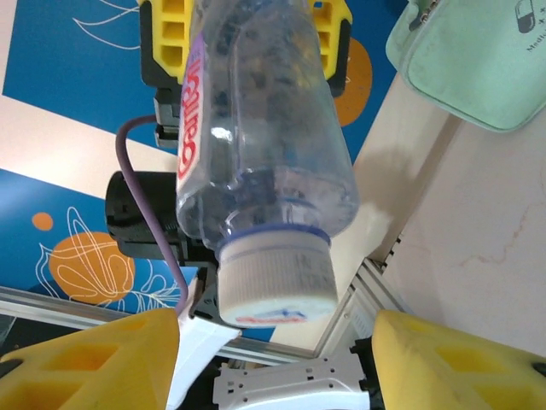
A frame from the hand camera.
Who is nearer to the camera, point (x=211, y=397) or point (x=375, y=225)? point (x=211, y=397)
Is point (x=222, y=38) nearer the camera than point (x=111, y=301), or is it the reverse? point (x=222, y=38)
depth of point (x=220, y=300)
Use meters. 0.088
What's the camera's distance to point (x=240, y=272) in meters? 0.084
